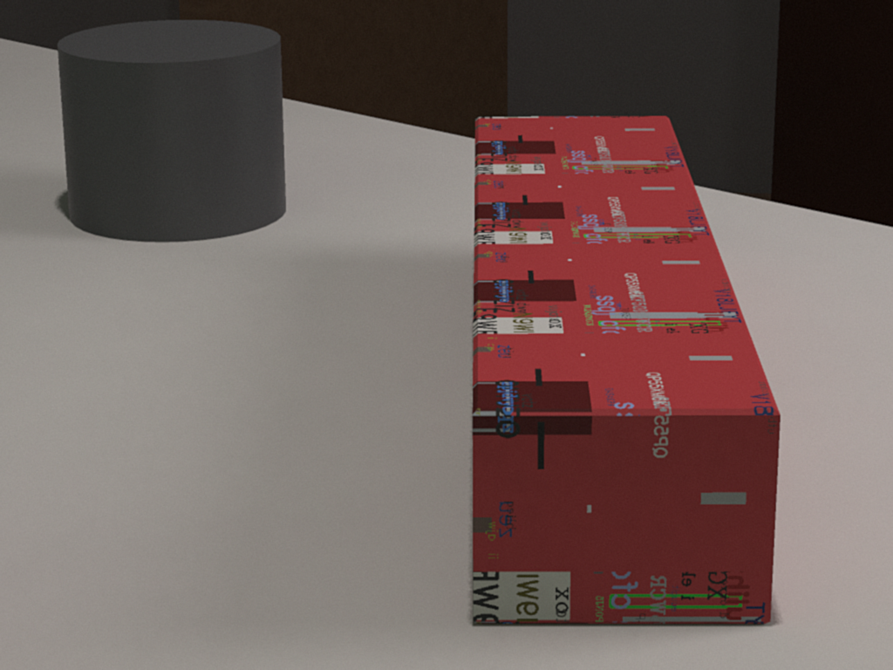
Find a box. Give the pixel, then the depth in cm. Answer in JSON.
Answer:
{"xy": [611, 387], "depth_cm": 32.1}

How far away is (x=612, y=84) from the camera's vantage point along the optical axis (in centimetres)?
331.2

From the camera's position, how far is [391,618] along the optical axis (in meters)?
0.327

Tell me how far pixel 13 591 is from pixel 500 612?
0.080 m

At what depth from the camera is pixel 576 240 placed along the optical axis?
15.62 inches

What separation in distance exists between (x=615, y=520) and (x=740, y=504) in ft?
0.063

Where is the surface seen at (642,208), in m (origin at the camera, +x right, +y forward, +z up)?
(0.040, 0.418, 0.026)

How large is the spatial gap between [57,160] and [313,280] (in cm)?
14.4

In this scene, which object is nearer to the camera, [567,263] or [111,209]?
[567,263]

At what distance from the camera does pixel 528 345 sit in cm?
34.0

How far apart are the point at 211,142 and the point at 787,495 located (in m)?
0.205

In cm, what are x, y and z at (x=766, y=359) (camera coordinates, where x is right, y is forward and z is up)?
(6.8, 43.9, -0.5)

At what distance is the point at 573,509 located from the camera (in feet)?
1.041

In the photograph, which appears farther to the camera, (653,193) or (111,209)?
(111,209)

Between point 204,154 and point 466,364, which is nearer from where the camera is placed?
point 466,364

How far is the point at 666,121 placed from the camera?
48.9 cm

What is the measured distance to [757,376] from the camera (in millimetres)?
325

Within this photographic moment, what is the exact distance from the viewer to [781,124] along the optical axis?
292.4cm
